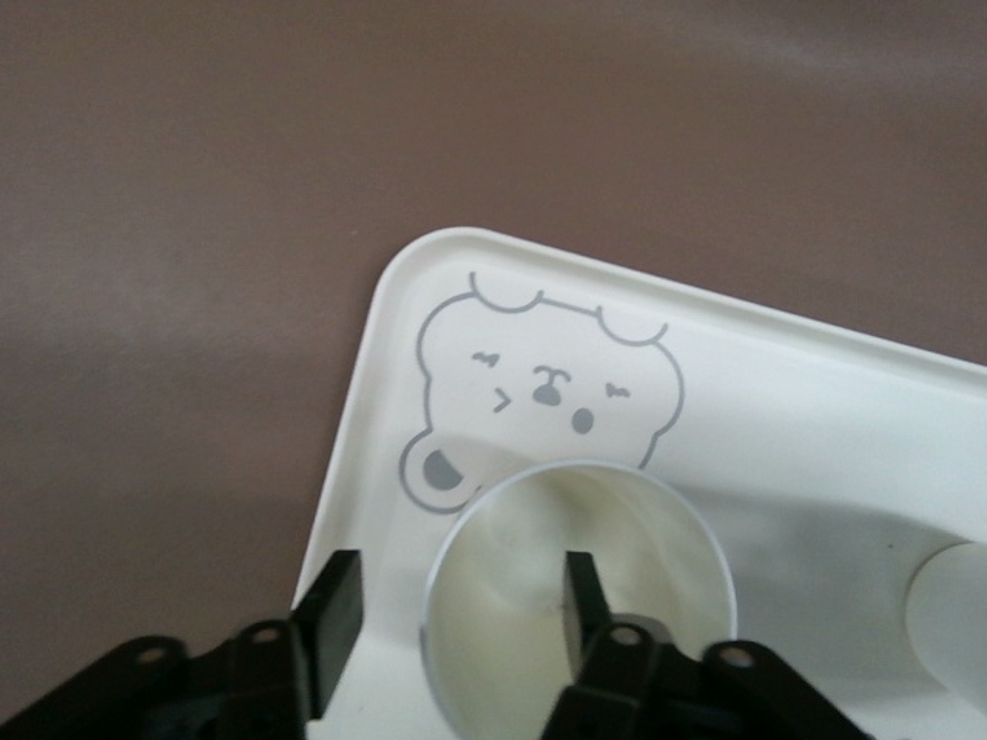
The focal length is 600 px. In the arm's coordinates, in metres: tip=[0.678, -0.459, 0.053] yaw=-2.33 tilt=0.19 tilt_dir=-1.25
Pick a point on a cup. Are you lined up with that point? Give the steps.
Cup: at (495, 655)
Spot straight below the gripper: (459, 577)
Gap right in the image ≈ 0.010 m
Gap up in the image ≈ -0.021 m
Image right, in the arm's axes = (cos(yaw), sin(yaw)) = (cos(-2.33), sin(-2.33)) = (-0.688, -0.725)
Image up, in the arm's axes = (-sin(yaw), cos(yaw)) = (0.725, -0.688)
Move = gap right × image right + gap up × image up = 0.010 × (-0.688, -0.725) + (-0.021) × (0.725, -0.688) = (-0.022, 0.007) m
Goal = tip + move = (0.678, -0.459) + (-0.022, 0.007) = (0.656, -0.452) m
Length of the move = √((-0.022)² + 0.007²) = 0.023 m
Lined up (within 0.02 m)? 0.023 ≥ 0.02, so no
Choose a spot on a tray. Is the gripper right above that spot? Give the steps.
Tray: at (827, 446)
Spot straight below the gripper: (459, 577)
Gap right in the image ≈ 0.145 m
Gap up in the image ≈ 0.037 m
Image right, in the arm's axes = (cos(yaw), sin(yaw)) = (cos(-2.33), sin(-2.33)) = (-0.688, -0.725)
Image up, in the arm's axes = (-sin(yaw), cos(yaw)) = (0.725, -0.688)
Move = gap right × image right + gap up × image up = 0.145 × (-0.688, -0.725) + 0.037 × (0.725, -0.688) = (-0.073, -0.131) m
Goal = tip + move = (0.678, -0.459) + (-0.073, -0.131) = (0.605, -0.590) m
Length of the move = √((-0.073)² + (-0.131)²) = 0.150 m
Lined up (within 0.02 m)? 0.150 ≥ 0.02, so no
